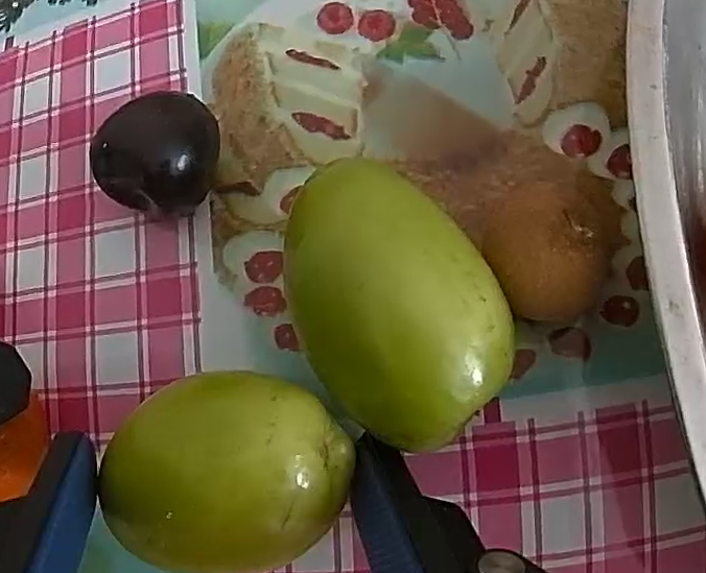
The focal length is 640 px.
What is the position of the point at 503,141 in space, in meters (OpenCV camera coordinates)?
(0.035, -0.032, 0.140)

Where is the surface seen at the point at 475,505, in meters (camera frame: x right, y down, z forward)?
(0.026, 0.044, 0.125)

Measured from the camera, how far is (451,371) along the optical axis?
0.101 meters

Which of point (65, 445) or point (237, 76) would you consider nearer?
point (65, 445)

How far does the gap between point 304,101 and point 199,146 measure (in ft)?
0.102

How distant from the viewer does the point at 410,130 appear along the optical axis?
5.67 inches

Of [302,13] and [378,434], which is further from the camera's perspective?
[302,13]

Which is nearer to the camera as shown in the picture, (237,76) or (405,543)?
(405,543)

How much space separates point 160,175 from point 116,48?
0.060 m

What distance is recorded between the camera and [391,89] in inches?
5.77

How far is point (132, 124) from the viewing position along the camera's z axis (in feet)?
0.428

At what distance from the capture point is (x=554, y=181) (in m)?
0.136

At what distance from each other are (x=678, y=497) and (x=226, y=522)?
9.2 cm

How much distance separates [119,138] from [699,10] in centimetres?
13.3

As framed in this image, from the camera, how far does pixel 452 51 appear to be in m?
0.146

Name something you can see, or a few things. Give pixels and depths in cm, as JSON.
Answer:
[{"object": "tray", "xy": [669, 296], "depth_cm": 9.5}, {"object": "green fruit", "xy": [226, 472], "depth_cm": 9.9}]

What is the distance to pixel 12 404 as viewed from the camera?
116 millimetres

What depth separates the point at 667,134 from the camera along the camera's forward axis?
0.101 m
